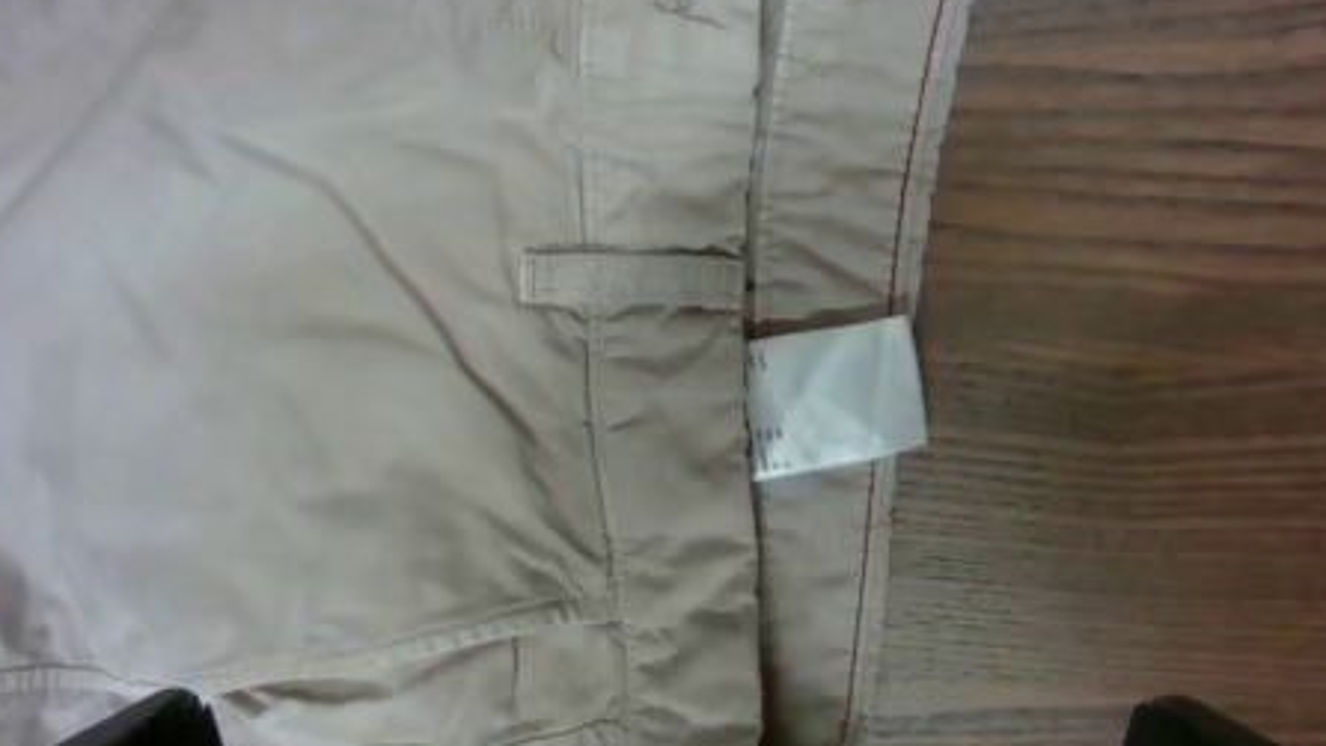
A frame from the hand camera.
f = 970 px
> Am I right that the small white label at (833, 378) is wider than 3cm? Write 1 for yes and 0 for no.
1
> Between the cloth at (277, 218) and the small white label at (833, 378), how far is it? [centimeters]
15.7
